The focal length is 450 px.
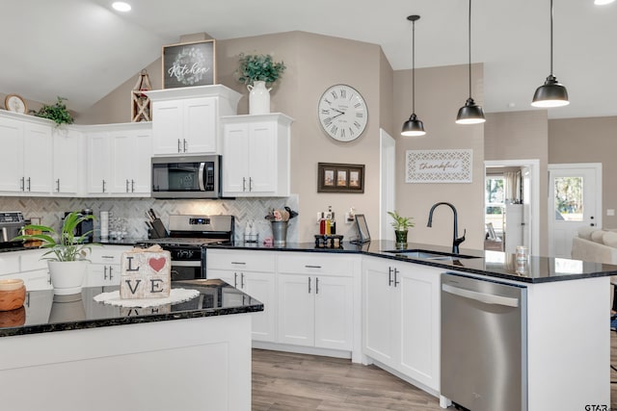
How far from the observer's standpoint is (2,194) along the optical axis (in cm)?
425

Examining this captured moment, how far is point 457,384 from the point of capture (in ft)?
9.11

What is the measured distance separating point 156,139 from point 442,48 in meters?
3.20

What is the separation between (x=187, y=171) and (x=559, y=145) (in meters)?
7.47

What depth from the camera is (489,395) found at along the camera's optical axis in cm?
256

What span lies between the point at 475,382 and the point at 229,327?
1606 mm

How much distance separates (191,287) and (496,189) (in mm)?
11078

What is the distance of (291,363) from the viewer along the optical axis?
3734 mm

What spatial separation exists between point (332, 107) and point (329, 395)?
2798 millimetres

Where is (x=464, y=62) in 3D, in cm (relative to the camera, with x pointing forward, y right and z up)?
(539, 185, 171)

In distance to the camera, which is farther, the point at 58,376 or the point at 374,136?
the point at 374,136

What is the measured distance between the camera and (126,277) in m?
1.85

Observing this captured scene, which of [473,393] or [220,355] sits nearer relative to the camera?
[220,355]

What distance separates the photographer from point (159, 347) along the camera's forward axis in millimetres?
1757

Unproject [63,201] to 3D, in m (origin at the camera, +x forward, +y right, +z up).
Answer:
(5.20, -2.82, 0.04)

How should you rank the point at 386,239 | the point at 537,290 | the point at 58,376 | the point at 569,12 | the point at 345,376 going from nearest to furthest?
the point at 58,376
the point at 537,290
the point at 345,376
the point at 569,12
the point at 386,239

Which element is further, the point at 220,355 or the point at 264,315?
the point at 264,315

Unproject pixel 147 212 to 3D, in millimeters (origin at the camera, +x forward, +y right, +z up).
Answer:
(5102, -1806, -76)

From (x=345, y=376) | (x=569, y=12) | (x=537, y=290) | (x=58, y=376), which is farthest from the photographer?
(x=569, y=12)

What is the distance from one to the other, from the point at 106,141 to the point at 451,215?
13.2 ft

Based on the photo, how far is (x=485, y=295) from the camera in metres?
2.52

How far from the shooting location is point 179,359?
1795 mm

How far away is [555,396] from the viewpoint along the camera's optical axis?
2.40m
